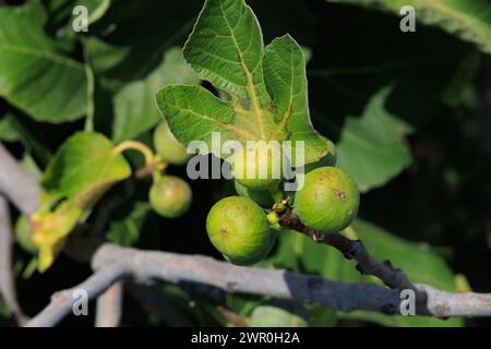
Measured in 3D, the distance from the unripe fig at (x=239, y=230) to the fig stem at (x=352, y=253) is 62 mm.
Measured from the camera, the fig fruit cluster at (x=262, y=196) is 559 mm away.
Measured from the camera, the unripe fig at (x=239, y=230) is 535 mm away.
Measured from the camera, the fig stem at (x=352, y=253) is 568 mm away.
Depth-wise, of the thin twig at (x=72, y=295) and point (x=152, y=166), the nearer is the thin twig at (x=72, y=295).
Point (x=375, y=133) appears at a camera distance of 860 mm.
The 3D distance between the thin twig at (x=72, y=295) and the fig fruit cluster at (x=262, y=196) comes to 148 mm.
